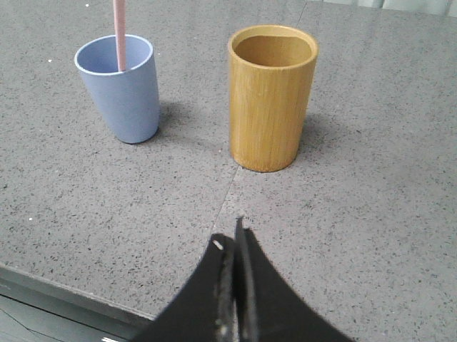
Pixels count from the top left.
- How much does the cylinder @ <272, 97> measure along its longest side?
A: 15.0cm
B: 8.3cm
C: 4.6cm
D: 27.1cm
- A: 15.0cm
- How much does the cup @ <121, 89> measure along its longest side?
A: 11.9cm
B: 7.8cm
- A: 11.9cm
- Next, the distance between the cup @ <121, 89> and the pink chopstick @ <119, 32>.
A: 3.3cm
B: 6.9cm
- B: 6.9cm
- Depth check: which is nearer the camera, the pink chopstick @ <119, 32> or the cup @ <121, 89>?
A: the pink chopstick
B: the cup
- A: the pink chopstick
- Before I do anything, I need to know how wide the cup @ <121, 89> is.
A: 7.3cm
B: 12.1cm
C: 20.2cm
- A: 7.3cm
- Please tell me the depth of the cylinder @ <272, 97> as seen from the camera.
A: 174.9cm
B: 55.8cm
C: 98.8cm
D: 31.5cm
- D: 31.5cm
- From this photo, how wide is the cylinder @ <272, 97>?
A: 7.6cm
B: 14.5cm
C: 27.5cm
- A: 7.6cm
